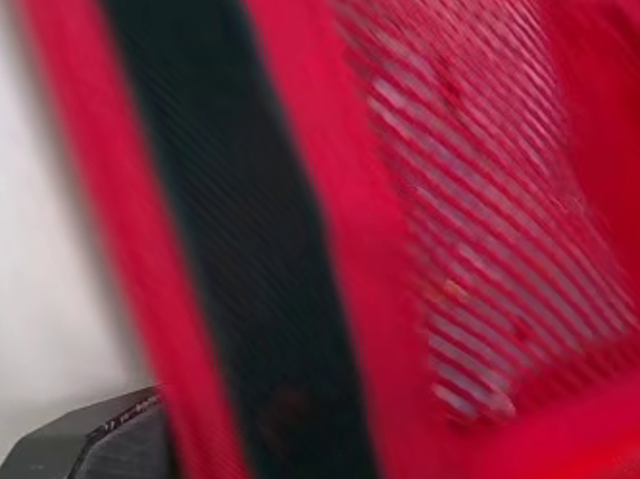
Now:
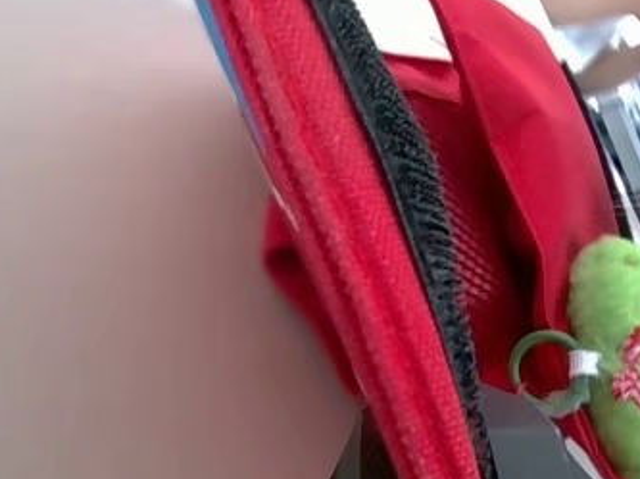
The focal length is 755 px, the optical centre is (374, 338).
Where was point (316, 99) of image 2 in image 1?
moved
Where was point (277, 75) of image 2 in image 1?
moved
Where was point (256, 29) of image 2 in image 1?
moved
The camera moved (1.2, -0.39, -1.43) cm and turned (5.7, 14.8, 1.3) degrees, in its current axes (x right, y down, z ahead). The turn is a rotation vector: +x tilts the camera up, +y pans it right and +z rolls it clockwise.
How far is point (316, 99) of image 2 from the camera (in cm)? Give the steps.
Match in image 1: it moved, so can't triangulate
Depth ≈ 6.2 cm
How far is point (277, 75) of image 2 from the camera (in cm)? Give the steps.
Match in image 1: it moved, so can't triangulate
Depth ≈ 6.1 cm
